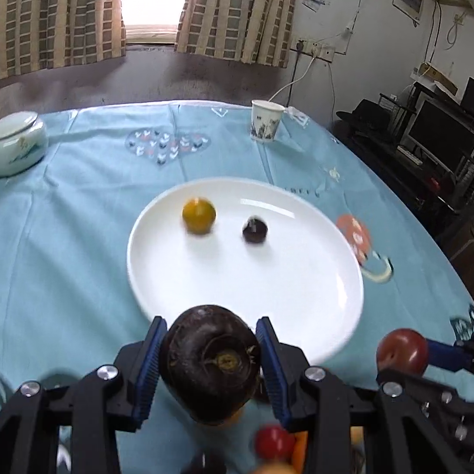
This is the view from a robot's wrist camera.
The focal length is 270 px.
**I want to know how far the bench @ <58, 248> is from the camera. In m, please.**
0.278 meters

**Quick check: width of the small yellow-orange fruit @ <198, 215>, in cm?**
3.8 centimeters

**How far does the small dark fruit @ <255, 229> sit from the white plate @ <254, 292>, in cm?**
7.5 centimeters

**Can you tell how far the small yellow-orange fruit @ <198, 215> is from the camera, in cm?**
29.4 centimeters

